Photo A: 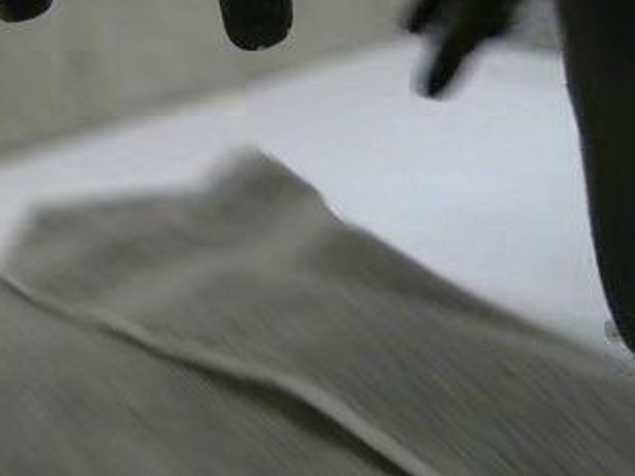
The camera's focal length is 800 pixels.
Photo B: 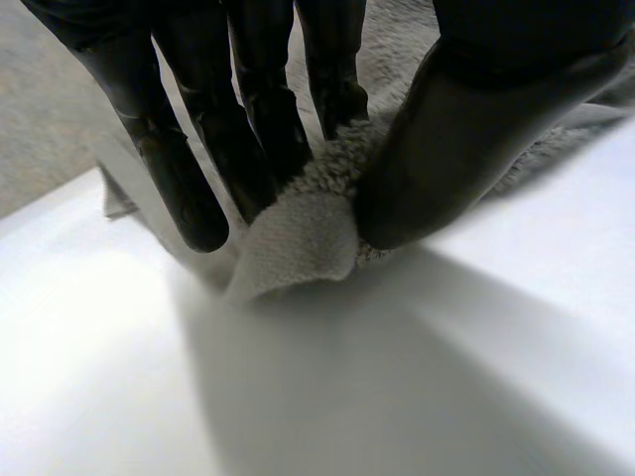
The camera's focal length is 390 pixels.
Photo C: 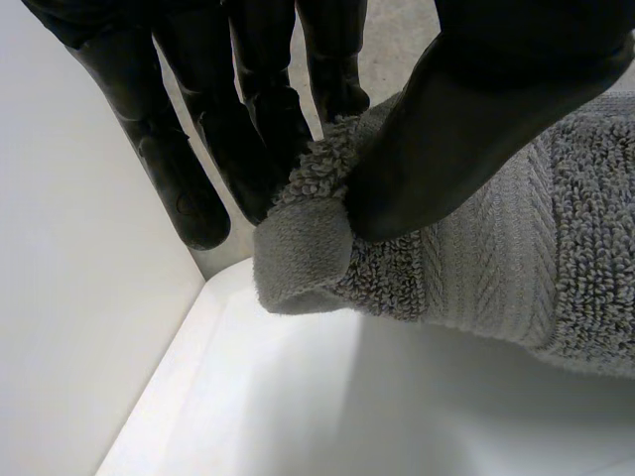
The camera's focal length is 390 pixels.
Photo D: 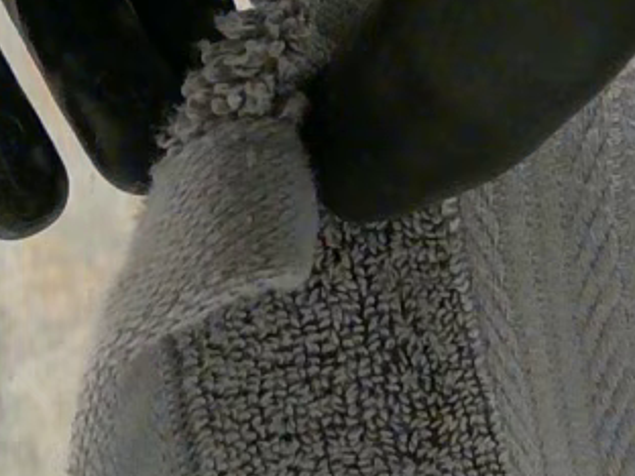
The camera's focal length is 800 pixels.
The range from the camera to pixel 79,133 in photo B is 562 millimeters.
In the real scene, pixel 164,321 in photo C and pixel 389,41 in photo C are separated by 526 millimeters, point to point.
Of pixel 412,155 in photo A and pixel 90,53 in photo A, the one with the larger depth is pixel 90,53 in photo A.
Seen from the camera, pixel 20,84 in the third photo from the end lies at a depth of 513 millimeters.
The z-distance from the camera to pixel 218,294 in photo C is 552 millimeters.
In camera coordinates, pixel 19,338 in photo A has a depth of 354 millimeters.
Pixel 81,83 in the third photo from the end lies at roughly 544 millimeters from the camera.
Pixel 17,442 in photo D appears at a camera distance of 629 millimeters.
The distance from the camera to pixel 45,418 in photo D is 634 millimeters.
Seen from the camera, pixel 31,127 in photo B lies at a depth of 533 millimeters.
